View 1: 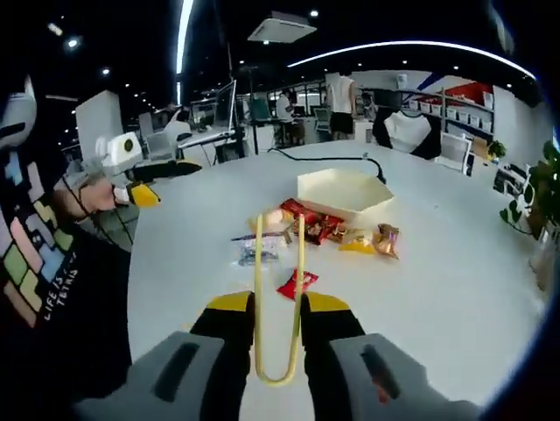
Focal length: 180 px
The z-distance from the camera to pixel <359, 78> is 415.7 centimeters.
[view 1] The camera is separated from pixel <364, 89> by 423.3 centimeters.
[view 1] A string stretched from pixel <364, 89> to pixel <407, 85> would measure 144.6 centimeters.
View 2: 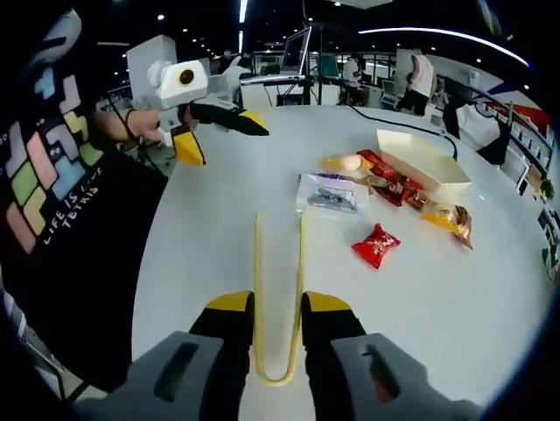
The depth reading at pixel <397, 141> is 31.6 centimeters.
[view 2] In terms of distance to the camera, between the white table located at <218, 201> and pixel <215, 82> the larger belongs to pixel <215, 82>.
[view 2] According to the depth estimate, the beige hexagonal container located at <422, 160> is 28.0 centimeters from the camera.
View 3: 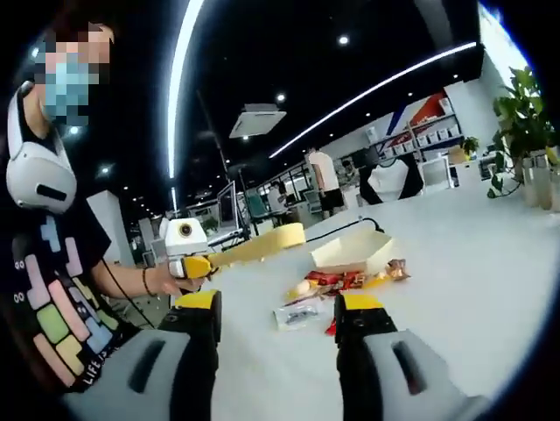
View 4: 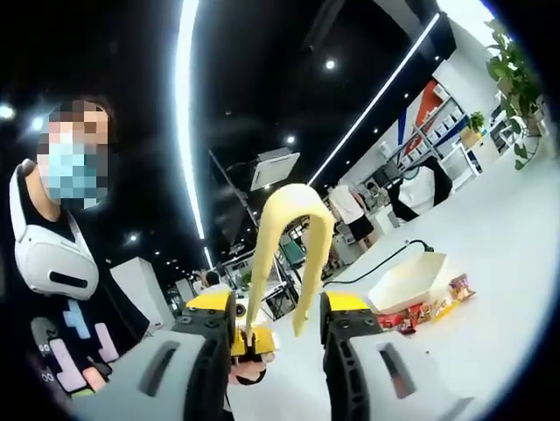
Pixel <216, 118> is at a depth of 227.2 centimeters.
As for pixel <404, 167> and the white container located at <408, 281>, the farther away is pixel <404, 167>.
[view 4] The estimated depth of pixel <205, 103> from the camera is 197.3 centimeters.
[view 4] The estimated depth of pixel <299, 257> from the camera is 199.6 centimeters.
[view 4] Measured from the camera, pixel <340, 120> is 346.5 centimeters away.
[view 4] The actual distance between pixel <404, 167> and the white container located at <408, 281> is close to 500.2 centimeters.
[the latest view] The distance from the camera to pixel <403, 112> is 371.8 centimeters.
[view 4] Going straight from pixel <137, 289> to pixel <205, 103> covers 466.7 centimeters.
